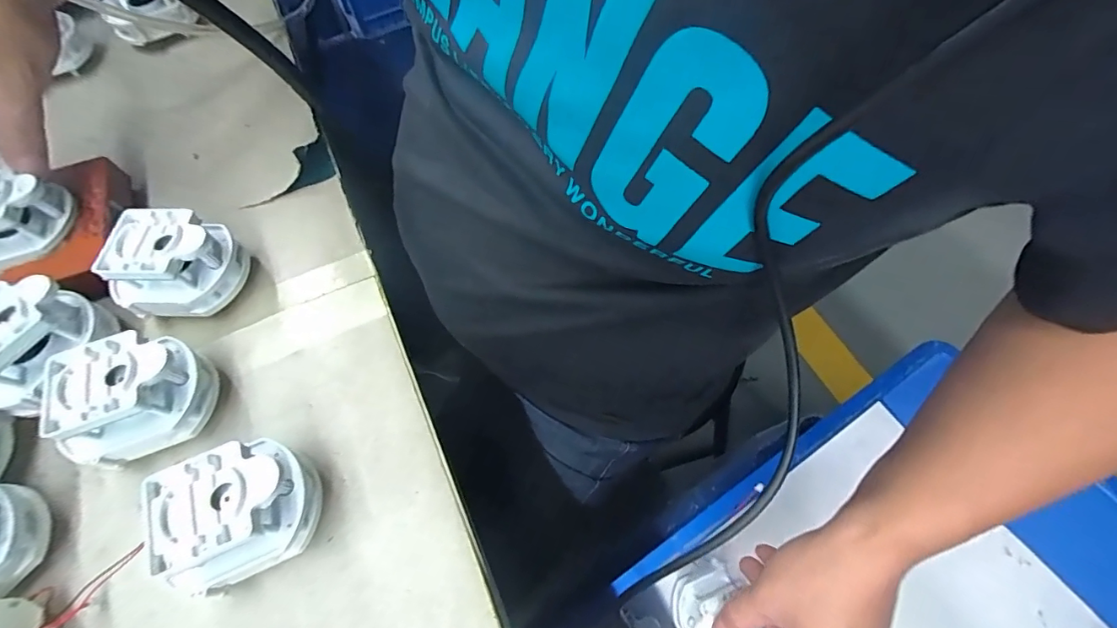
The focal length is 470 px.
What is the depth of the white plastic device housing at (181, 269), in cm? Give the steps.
Edges: (91, 266), (251, 266)
Actual size ≈ 9.7 cm
Apparent size = 251 - 91 = 160 px
Depth = focal length · actual size / apparent size = 470 · 9.7 / 160 = 28.5 cm
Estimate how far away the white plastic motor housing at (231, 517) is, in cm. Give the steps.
Edges: (141, 511), (322, 511)
Actual size ≈ 8.5 cm
Apparent size = 322 - 141 = 181 px
Depth = focal length · actual size / apparent size = 470 · 8.5 / 181 = 22.1 cm
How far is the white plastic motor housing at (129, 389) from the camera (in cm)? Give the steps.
Edges: (39, 434), (218, 374)
Actual size ≈ 9.9 cm
Apparent size = √((218 - 39)² + (434 - 374)²) = 189 px
Depth = focal length · actual size / apparent size = 470 · 9.9 / 189 = 24.6 cm
